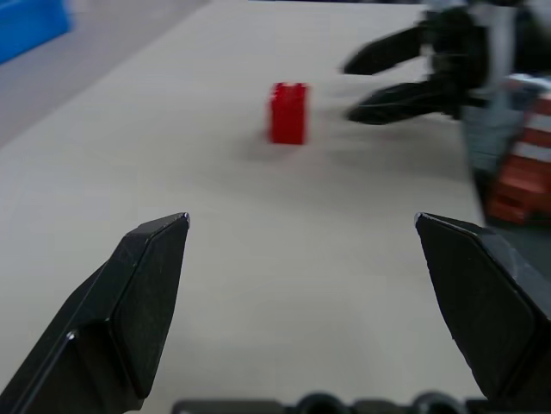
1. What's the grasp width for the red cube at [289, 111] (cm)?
About 2.8 cm across.
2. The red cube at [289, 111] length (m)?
Best guess, 0.047 m.
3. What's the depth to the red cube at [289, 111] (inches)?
Somewhere near 10.2 in.
